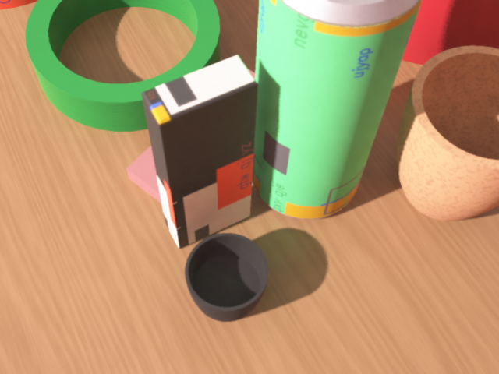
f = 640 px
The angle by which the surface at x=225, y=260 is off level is 0 deg.
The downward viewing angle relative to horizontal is 60 deg.
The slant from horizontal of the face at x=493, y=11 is 87 deg.
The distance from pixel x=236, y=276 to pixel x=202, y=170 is 2.3 inches.
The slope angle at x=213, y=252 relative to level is 83 deg.
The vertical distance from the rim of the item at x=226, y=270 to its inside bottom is 0.6 inches.
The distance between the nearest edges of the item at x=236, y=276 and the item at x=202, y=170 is 0.4 inches.
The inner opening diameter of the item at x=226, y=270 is 1.3 inches.
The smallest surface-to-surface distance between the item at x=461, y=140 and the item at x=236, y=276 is 2.9 inches.
